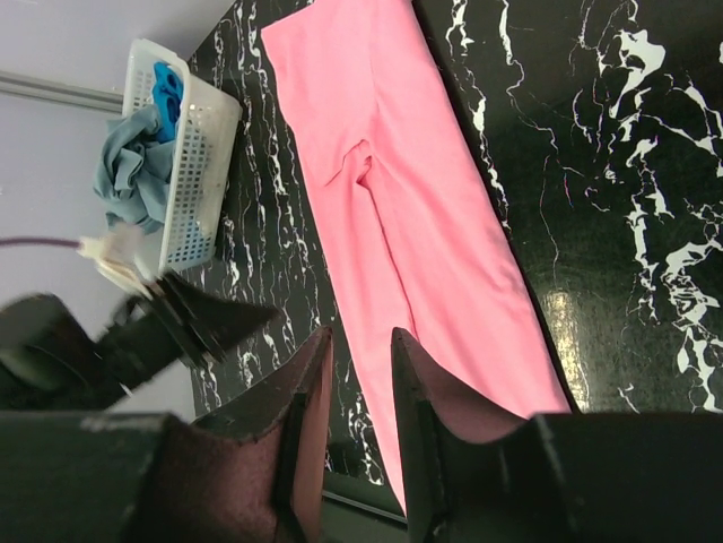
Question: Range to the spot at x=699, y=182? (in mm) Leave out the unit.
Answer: 277

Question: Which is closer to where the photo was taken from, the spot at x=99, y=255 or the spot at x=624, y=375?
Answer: spot at x=624, y=375

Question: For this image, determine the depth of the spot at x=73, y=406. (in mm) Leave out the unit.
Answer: 353

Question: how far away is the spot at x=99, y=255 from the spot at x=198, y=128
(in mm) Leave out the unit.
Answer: 311

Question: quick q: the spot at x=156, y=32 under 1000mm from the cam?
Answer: Yes

